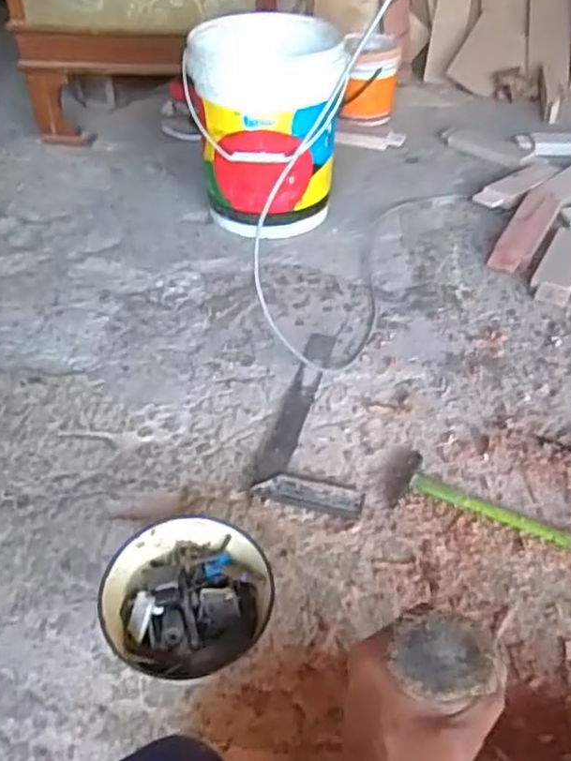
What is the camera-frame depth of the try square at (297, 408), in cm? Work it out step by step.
Edges: (312, 333), (312, 511)
Actual size across the line of sight ≈ 27.2 cm
Size in the image = 511 − 333 = 178 px
Focal length ≈ 680 px
Depth = focal length × actual size ÷ size in the image = 680 × 27.2 ÷ 178 = 103.9 cm
